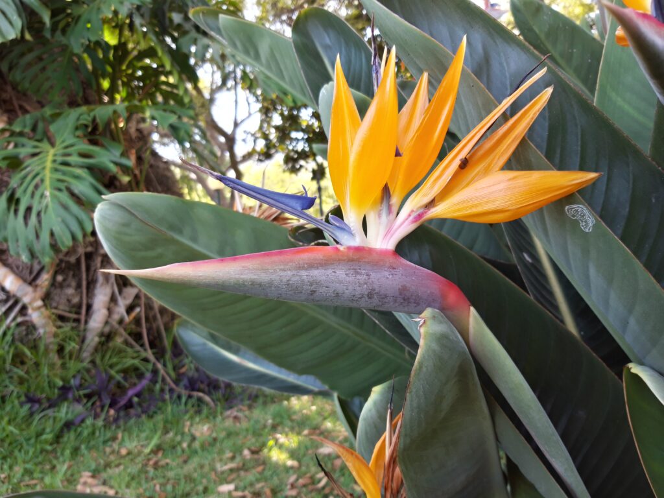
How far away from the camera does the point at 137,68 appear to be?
9.25ft

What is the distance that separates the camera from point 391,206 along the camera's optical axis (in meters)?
0.31

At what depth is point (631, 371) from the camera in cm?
28

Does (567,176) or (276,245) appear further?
(276,245)

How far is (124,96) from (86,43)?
421mm

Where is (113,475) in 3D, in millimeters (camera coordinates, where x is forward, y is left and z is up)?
(1771, 751, -780)

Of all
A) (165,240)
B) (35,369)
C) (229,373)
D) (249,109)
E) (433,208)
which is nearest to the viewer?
(433,208)

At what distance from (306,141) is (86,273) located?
5.98 feet

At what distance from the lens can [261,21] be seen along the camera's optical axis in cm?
407

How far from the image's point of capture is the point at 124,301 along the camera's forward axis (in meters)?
2.56

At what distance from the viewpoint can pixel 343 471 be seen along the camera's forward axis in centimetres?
171

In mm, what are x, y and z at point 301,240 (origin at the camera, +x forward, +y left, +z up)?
(474, 28, 7)

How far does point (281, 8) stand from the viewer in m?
3.97

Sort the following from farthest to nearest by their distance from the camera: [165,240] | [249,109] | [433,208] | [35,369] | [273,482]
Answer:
[249,109] > [35,369] > [273,482] > [165,240] > [433,208]

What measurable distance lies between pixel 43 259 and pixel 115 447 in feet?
2.55

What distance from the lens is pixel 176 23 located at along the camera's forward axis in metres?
2.56

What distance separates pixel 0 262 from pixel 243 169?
308 cm

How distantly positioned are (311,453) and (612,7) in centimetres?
189

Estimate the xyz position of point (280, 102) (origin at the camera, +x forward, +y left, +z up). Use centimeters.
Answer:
(352, 35, 101)

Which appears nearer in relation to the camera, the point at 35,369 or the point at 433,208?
the point at 433,208

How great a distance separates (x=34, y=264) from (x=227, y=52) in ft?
4.28

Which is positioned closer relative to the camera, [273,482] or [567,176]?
[567,176]

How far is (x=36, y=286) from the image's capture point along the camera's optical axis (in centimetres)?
233
